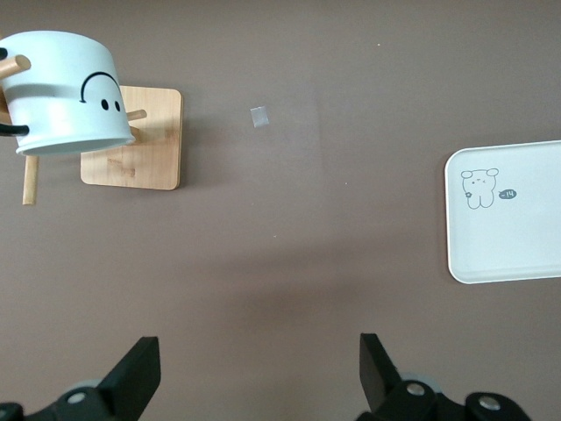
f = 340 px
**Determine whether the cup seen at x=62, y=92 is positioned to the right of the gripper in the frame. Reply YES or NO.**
NO

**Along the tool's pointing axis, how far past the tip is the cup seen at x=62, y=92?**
The cup seen at x=62, y=92 is 11.7 cm ahead.

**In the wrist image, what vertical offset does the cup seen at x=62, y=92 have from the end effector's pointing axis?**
14.9 cm up in the tool frame.

